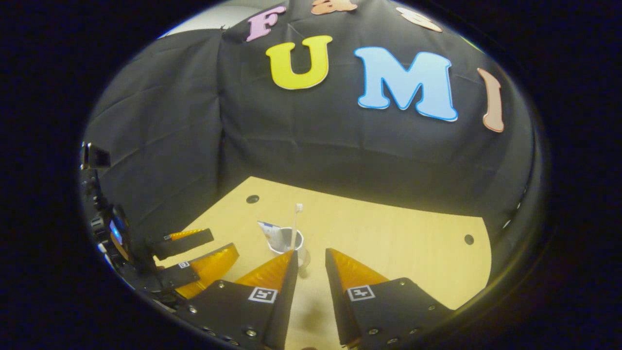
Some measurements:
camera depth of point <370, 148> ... 56.6 cm
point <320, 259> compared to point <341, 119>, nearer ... point <320, 259>
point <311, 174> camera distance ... 76.7 cm
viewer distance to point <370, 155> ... 58.1 cm
